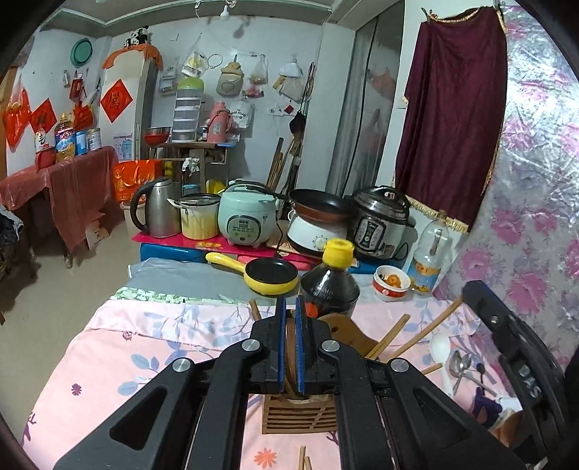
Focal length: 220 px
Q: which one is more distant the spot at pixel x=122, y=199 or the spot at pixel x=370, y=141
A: spot at pixel x=370, y=141
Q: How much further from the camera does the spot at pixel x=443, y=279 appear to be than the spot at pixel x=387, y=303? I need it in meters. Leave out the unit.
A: 0.09
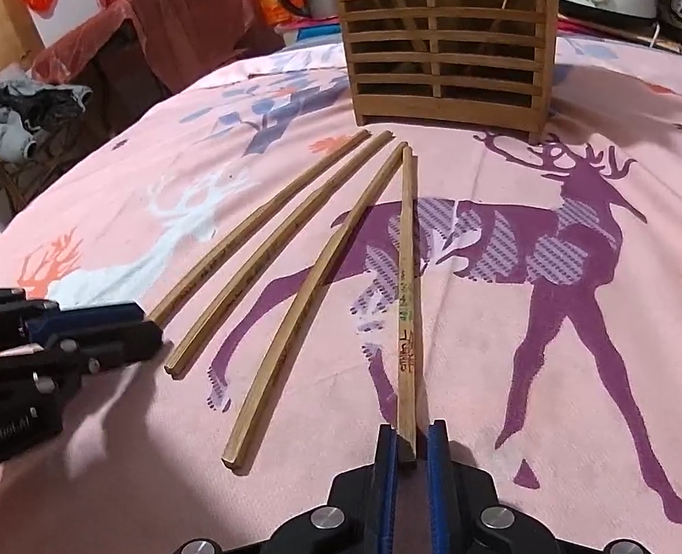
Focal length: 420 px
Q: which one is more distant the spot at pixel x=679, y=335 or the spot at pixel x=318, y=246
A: spot at pixel x=318, y=246
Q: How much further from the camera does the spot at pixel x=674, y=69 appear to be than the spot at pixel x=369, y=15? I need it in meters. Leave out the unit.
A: 0.07
